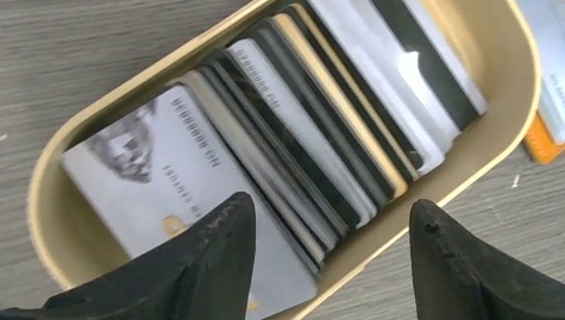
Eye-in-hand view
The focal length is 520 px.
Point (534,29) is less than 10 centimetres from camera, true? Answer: Nope.
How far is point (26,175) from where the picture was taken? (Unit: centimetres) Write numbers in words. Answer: Twenty-one centimetres.
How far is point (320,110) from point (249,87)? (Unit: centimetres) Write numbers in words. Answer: Three centimetres.
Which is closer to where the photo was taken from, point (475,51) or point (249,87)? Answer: Point (249,87).
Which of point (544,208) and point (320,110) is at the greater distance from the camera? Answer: Point (544,208).
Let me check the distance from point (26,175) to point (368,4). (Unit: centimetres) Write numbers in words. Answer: Fifteen centimetres.
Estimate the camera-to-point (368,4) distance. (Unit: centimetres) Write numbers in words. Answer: Twenty-one centimetres.
